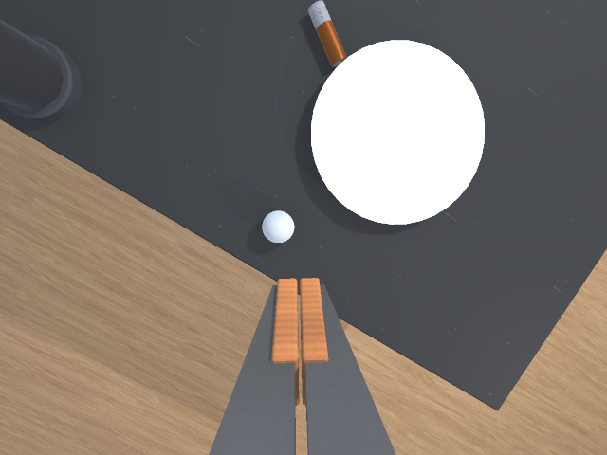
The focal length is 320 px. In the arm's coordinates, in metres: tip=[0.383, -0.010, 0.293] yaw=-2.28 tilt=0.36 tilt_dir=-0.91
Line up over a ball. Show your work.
Ball: pixel (278, 227)
Going straight down, the gripper lands at: (278, 221)
Error right in the picture ≈ -0.001 m
Error up in the picture ≈ -0.006 m
Picture right, in the arm's axes = (cos(yaw), sin(yaw)) = (cos(-2.28), sin(-2.28)) = (-0.651, -0.759)
Picture up, in the arm's axes = (-sin(yaw), cos(yaw)) = (0.759, -0.651)
Move = error right · picture right + error up · picture up = -0.001 · (-0.651, -0.759) + (-0.006) · (0.759, -0.651) = (-0.004, 0.005) m
Target = tip + move = (0.383, -0.010) + (-0.004, 0.005) = (0.379, -0.005) m
Distance to move = √((-0.004)² + 0.005²) = 0.006 m
Lined up before the move (within 0.02 m)? 0.006 < 0.02, so yes
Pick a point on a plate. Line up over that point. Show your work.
Plate: pixel (397, 132)
Going straight down, the gripper lands at: (278, 221)
Error right in the picture ≈ 0.157 m
Error up in the picture ≈ 0.111 m
Picture right, in the arm's axes = (cos(yaw), sin(yaw)) = (cos(-2.28), sin(-2.28)) = (-0.651, -0.759)
Picture up, in the arm's axes = (-sin(yaw), cos(yaw)) = (0.759, -0.651)
Move = error right · picture right + error up · picture up = 0.157 · (-0.651, -0.759) + 0.111 · (0.759, -0.651) = (-0.018, -0.191) m
Target = tip + move = (0.383, -0.010) + (-0.018, -0.191) = (0.365, -0.201) m
Distance to move = √((-0.018)² + (-0.191)²) = 0.192 m
Lined up before the move (within 0.02 m)? 0.192 ≥ 0.02, so no
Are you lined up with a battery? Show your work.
Battery: pixel (327, 33)
Going straight down, the gripper lands at: (278, 221)
Error right in the picture ≈ 0.062 m
Error up in the picture ≈ 0.222 m
Picture right, in the arm's axes = (cos(yaw), sin(yaw)) = (cos(-2.28), sin(-2.28)) = (-0.651, -0.759)
Picture up, in the arm's axes = (-sin(yaw), cos(yaw)) = (0.759, -0.651)
Move = error right · picture right + error up · picture up = 0.062 · (-0.651, -0.759) + 0.222 · (0.759, -0.651) = (0.128, -0.192) m
Target = tip + move = (0.383, -0.010) + (0.128, -0.192) = (0.511, -0.202) m
Distance to move = √(0.128² + (-0.192)²) = 0.231 m
Lined up (within 0.02 m)? 0.231 ≥ 0.02, so no
